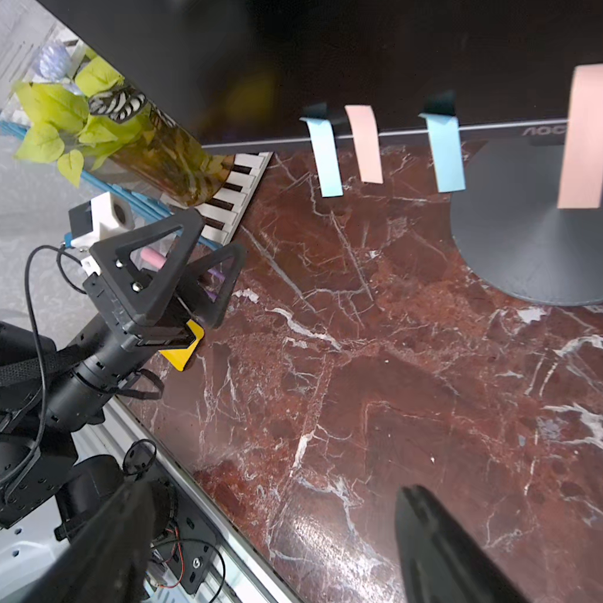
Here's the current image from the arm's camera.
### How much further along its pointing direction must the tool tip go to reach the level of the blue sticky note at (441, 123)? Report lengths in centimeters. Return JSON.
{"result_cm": 22.3}

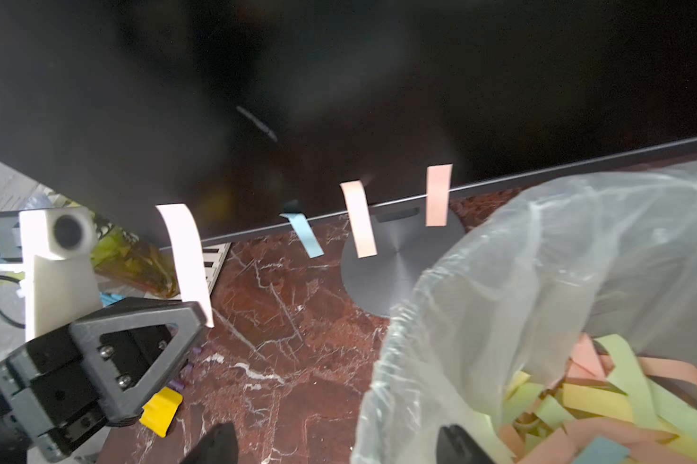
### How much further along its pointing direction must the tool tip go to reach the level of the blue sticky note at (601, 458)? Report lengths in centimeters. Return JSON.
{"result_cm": 9.6}

